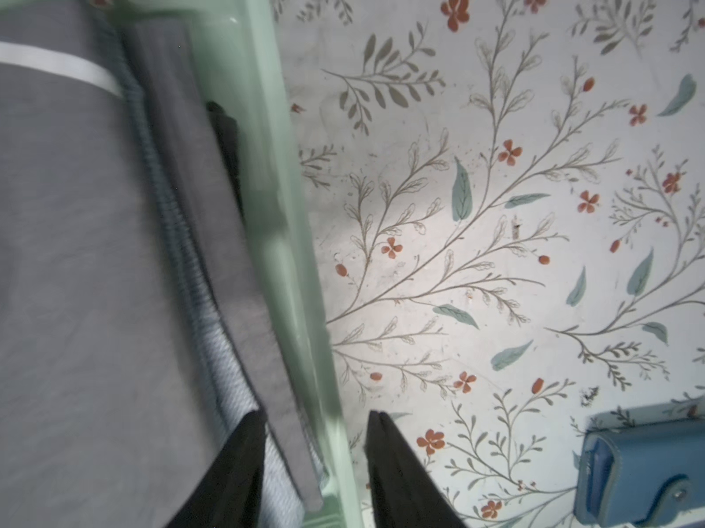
The arm's lateral step to align the jaws with the grey cloth at [61, 420] is 0.115 m left.
In the pointing direction, the distance still to close between the jaws and the grey cloth at [61, 420] is 0.023 m.
